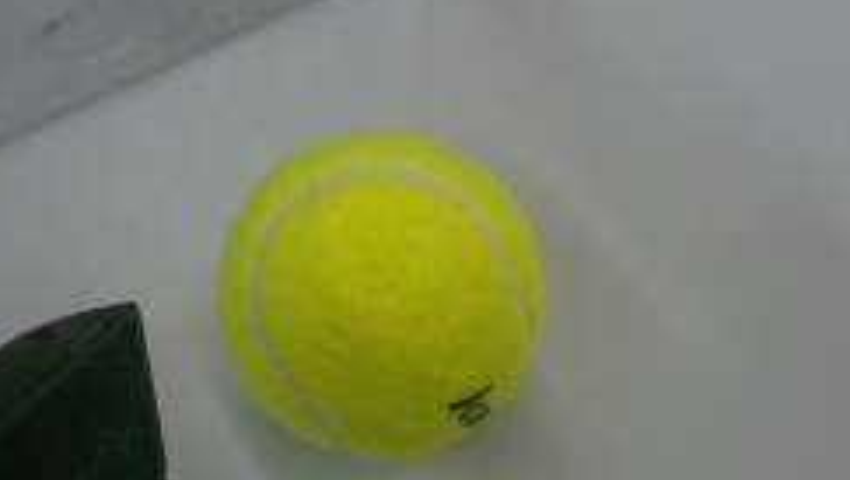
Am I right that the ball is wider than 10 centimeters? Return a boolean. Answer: False
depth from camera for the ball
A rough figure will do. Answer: Approx. 13 centimeters.
